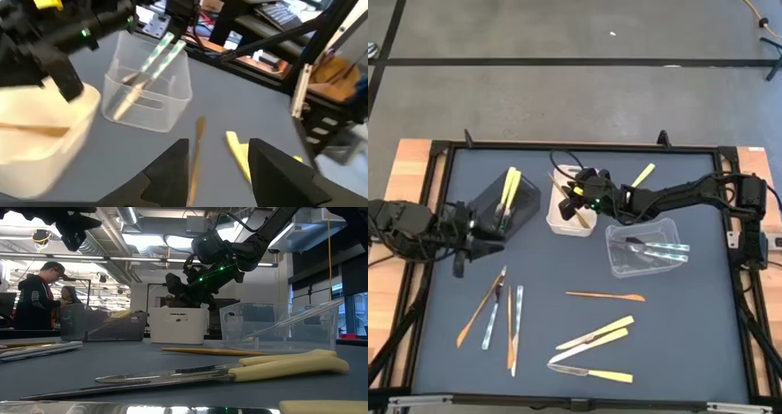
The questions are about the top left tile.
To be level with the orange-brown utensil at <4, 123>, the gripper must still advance 22.0 cm.
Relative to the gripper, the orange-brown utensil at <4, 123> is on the left.
